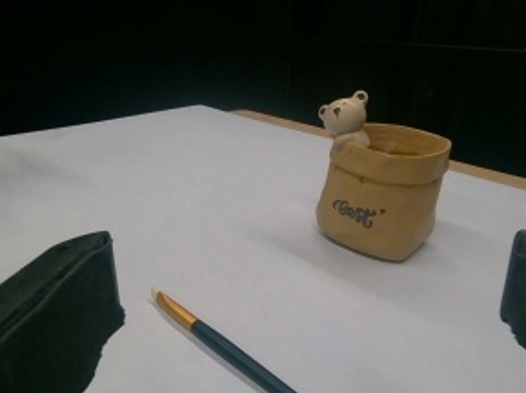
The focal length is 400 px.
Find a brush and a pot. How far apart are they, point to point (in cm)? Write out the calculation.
Brush: at (252, 366), depth ~ 18.2 cm
Pot: at (384, 191), depth ~ 25.0 cm
Gap across the image ~ 11.7 cm
Depth gap = 25.0 - 18.2 = 6.8 cm
Distance = sqrt(gap across the image**2 + depth gap**2) = sqrt(11.7**2 + 6.8**2) = 13.5 cm
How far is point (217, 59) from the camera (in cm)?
131.8
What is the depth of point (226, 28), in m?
1.305
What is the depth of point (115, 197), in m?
0.365
